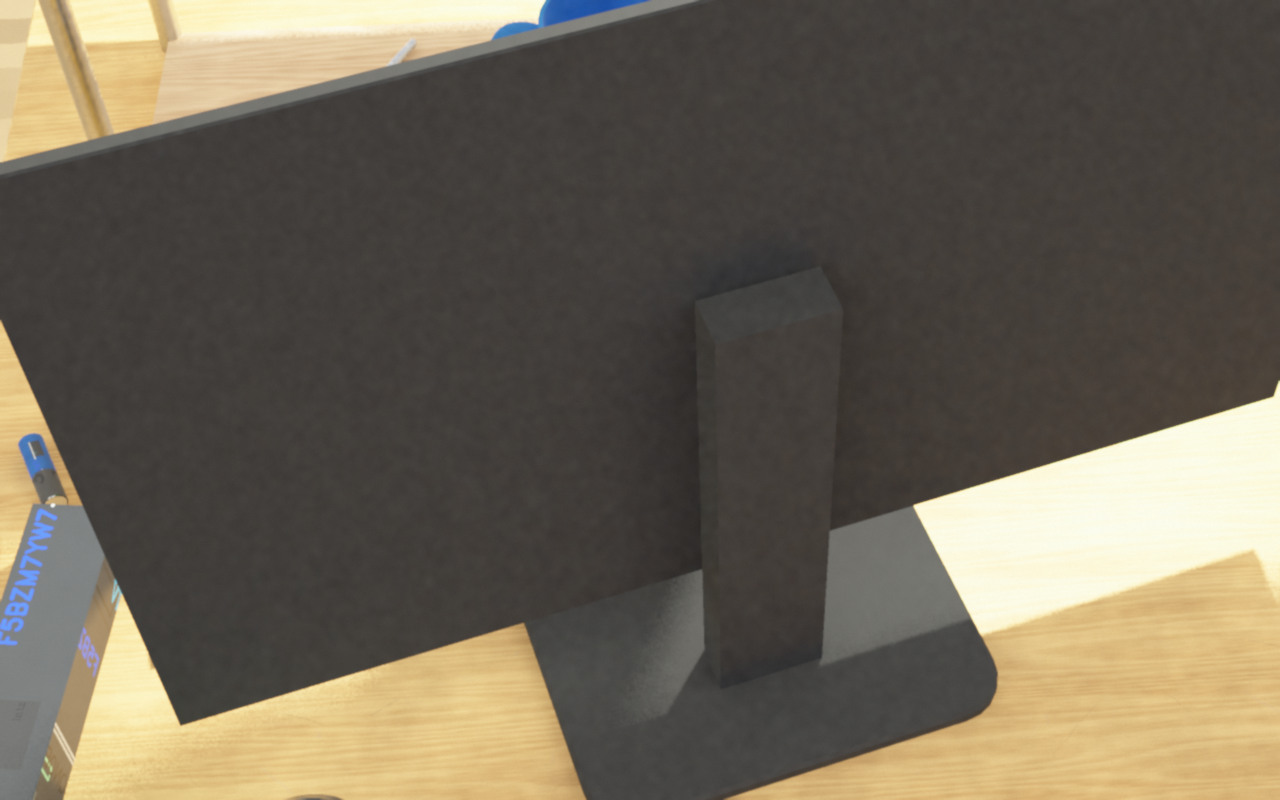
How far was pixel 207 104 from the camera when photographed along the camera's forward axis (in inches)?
50.88

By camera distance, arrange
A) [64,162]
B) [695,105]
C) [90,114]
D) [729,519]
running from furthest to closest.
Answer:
[90,114] > [729,519] > [695,105] > [64,162]

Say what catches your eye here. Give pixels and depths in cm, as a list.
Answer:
- battery [42,470]: 110.4 cm

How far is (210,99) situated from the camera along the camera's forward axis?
1.295 metres

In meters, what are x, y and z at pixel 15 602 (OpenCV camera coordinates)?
(-0.322, 0.104, 1.021)

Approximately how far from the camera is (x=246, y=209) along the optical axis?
2.282 feet

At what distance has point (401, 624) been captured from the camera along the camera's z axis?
91.7cm

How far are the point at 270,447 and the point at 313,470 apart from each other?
0.085 feet

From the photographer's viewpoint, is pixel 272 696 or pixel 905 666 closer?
pixel 272 696

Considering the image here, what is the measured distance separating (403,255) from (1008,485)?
1.533 ft

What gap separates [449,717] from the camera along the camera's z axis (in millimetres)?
1012

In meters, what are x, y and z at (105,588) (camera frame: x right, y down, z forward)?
(-0.281, 0.099, 1.041)

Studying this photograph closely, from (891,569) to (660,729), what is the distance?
6.06 inches

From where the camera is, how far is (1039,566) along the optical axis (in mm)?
1055

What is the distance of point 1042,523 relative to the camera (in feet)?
3.518

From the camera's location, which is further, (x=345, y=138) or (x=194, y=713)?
(x=194, y=713)

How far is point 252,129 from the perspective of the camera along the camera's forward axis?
670 mm

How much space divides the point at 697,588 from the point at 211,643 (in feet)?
0.900
